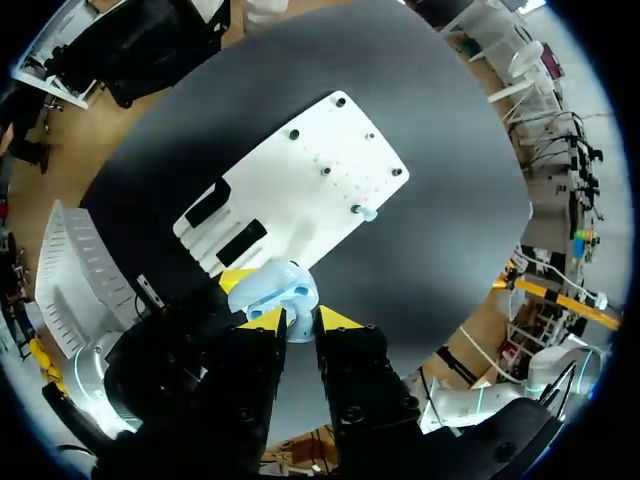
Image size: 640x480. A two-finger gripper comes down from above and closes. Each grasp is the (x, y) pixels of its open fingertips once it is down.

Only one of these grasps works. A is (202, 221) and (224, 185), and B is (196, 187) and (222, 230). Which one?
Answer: B

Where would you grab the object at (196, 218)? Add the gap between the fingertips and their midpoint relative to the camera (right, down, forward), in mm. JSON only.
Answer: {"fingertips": [[201, 191], [223, 217]], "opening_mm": 44, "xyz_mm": [-115, -34, 234]}

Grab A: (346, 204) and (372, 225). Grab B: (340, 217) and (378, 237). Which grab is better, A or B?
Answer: A

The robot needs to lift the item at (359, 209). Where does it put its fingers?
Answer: [[355, 225], [367, 200]]

